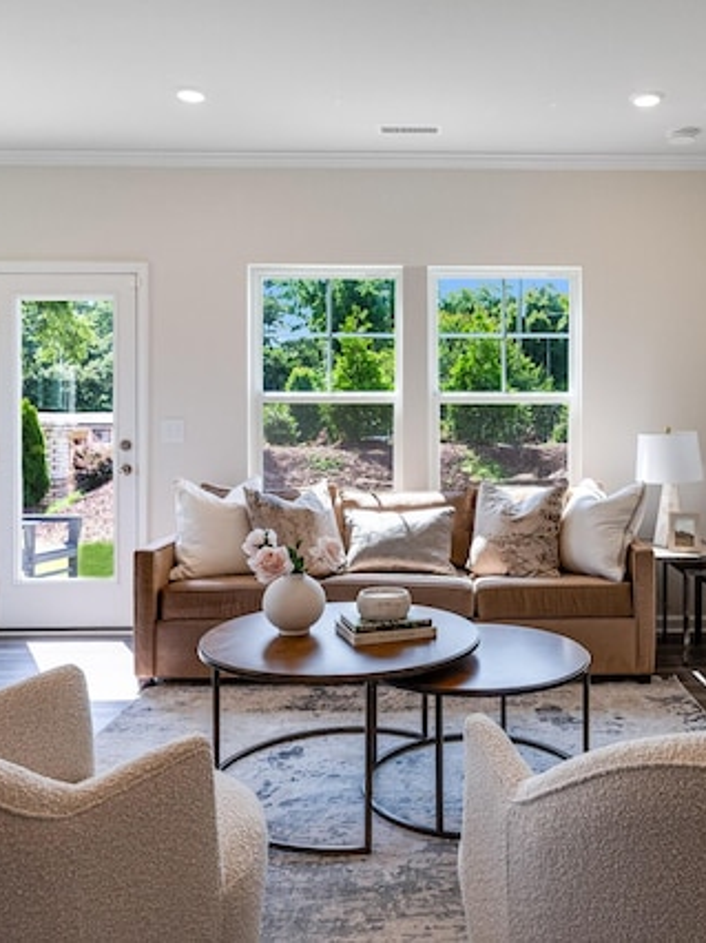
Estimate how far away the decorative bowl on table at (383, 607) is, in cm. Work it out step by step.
Edges: (355, 604), (411, 604)
Physical size ≈ 17.2 cm
Size in pixels = 411 − 355 = 56 px
Focal length ≈ 810 px
Depth = focal length × physical size ÷ size in pixels = 810 × 17.2 ÷ 56 = 248.8 cm
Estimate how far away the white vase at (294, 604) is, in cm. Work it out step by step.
Edges: (261, 603), (326, 603)
Physical size ≈ 20.5 cm
Size in pixels = 326 − 261 = 65 px
Depth = focal length × physical size ÷ size in pixels = 810 × 20.5 ÷ 65 = 255.5 cm
